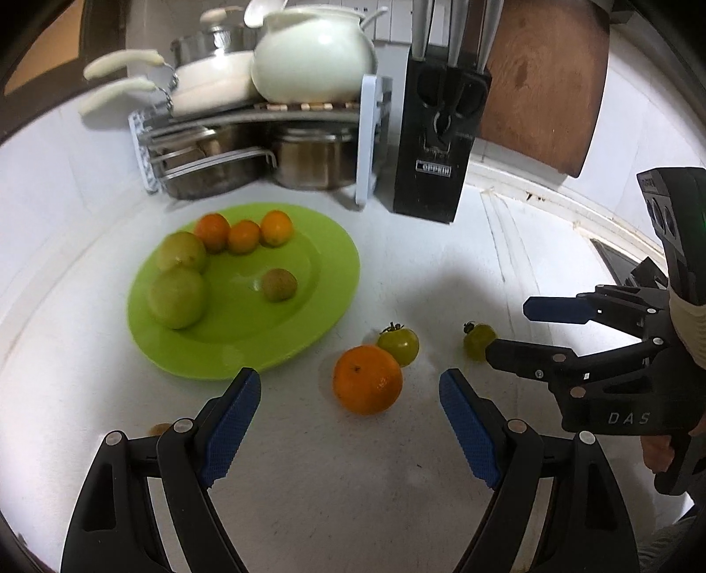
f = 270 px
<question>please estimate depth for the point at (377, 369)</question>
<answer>14.7 cm.</answer>
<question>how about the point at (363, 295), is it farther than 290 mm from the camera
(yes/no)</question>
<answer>No.</answer>
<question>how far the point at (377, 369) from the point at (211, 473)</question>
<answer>10.5 cm.</answer>
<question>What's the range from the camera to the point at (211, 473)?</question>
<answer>5.9 cm.</answer>
